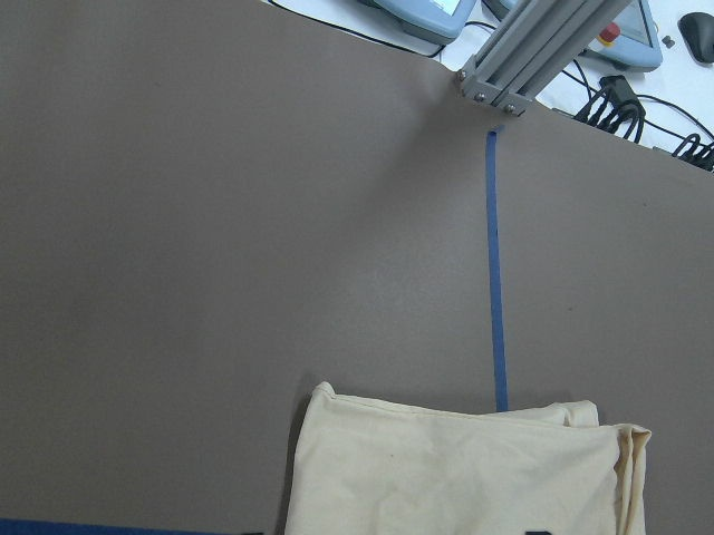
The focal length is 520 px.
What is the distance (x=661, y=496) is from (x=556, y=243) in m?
0.214

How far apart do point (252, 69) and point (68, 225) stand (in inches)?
7.24

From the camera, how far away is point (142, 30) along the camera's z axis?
37.8 cm

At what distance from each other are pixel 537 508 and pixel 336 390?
6.27 inches

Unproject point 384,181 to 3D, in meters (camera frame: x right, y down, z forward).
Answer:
(0.021, -0.071, 0.409)

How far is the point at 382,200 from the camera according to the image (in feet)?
1.318

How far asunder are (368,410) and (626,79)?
711mm

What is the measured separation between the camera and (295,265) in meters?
0.353

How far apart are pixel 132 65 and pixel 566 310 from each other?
38.1 centimetres

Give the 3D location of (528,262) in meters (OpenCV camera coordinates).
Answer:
(0.143, -0.007, 0.434)

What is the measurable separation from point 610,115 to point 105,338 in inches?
24.42

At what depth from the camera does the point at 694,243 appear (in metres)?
0.530

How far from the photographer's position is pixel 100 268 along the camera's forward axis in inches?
12.02

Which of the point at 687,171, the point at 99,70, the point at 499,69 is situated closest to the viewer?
the point at 99,70

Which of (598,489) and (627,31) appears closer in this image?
(598,489)

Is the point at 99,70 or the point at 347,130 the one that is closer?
the point at 99,70

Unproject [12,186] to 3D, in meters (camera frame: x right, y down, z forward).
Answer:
(-0.203, -0.049, 0.304)

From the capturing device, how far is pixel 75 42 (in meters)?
0.354

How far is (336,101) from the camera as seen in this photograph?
1.382ft

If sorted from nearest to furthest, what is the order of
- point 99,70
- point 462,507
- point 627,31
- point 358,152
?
1. point 462,507
2. point 99,70
3. point 358,152
4. point 627,31

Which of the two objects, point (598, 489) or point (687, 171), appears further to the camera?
point (687, 171)

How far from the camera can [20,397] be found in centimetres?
26.6

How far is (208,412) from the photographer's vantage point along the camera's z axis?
297mm
